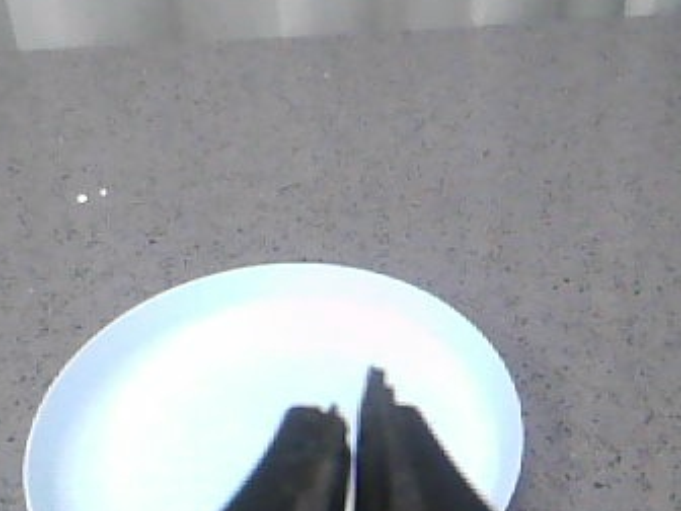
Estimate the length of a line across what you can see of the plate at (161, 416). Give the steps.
Actual span ~ 18.5 cm
Edge pixels: (26, 478), (499, 356)
Span in the image = sqrt((499 - 26)**2 + (478 - 356)**2) = 488 px
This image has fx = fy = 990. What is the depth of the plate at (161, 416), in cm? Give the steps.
Distance = focal length * actual span / span in the image = 990 * 18.5 / 488 = 37.5 cm
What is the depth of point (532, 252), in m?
0.48
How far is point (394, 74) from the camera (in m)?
0.63
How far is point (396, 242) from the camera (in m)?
0.49
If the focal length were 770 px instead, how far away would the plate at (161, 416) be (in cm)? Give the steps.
Distance = focal length * actual span / span in the image = 770 * 18.5 / 488 = 29.2 cm
